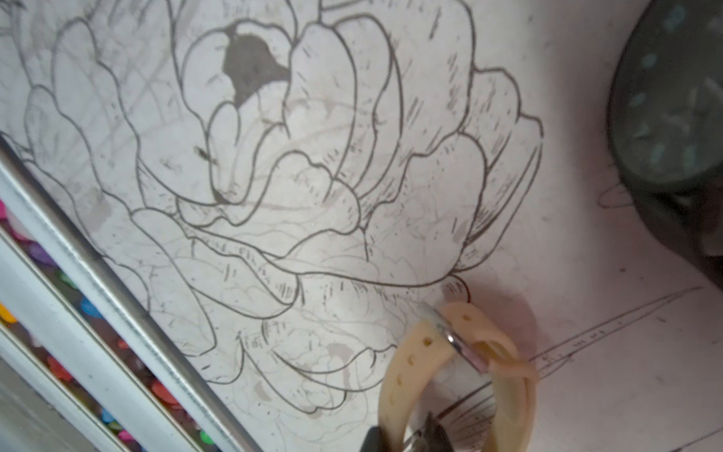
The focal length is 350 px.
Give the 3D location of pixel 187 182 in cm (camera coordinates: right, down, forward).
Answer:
(-4.7, -1.1, 10.5)

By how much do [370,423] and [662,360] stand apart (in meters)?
0.098

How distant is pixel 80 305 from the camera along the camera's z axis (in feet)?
0.422

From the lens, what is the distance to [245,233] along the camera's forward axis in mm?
108

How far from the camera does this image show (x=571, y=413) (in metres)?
0.110

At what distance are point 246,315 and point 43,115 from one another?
0.072 metres

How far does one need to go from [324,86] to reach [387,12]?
0.070 feet

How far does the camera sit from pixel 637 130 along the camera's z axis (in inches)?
2.55

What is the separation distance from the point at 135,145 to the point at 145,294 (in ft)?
0.148

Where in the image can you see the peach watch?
[519,415]

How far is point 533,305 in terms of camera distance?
99 millimetres

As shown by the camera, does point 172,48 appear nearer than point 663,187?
No

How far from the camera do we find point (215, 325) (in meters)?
0.122

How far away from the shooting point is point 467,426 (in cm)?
11.9

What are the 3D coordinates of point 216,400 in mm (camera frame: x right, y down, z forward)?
(-53, 61, 136)

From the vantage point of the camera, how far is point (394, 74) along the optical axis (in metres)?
0.086

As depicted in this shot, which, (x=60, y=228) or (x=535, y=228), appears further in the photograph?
(x=60, y=228)

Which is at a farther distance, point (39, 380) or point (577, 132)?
point (39, 380)
